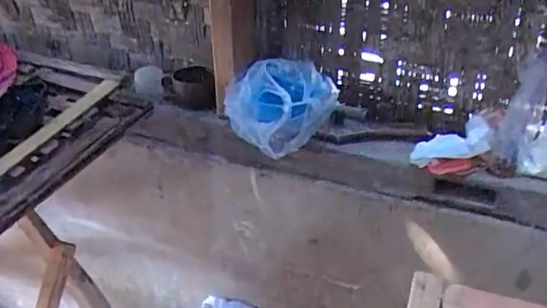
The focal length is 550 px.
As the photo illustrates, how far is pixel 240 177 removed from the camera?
3.315 ft

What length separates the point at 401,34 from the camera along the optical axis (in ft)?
3.020

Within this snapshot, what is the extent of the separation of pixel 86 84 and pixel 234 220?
0.445 metres

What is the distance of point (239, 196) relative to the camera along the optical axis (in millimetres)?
1045

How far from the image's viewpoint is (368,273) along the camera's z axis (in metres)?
1.024

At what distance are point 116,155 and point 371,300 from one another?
0.596 m

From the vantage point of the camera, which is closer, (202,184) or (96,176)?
(202,184)

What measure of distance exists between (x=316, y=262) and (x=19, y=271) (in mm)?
854

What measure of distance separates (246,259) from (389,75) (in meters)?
0.476

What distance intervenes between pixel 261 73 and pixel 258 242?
15.03 inches

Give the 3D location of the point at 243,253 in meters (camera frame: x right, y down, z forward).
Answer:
(-0.061, 0.204, 1.124)

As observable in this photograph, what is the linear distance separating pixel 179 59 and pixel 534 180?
0.664 metres

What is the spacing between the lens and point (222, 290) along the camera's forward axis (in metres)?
1.207

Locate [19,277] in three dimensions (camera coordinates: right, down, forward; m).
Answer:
(-0.677, 0.330, 1.457)

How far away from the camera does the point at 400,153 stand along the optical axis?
2.948 feet

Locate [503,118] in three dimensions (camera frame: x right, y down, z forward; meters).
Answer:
(0.370, -0.057, 0.878)

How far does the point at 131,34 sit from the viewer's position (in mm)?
1063

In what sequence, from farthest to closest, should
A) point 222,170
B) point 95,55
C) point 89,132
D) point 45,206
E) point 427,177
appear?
point 45,206 → point 95,55 → point 222,170 → point 427,177 → point 89,132

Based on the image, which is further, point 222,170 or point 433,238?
point 222,170

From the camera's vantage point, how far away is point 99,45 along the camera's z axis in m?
1.113

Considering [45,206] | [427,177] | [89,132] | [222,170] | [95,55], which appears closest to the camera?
[89,132]

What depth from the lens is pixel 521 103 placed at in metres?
0.851

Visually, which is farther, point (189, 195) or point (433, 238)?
point (189, 195)
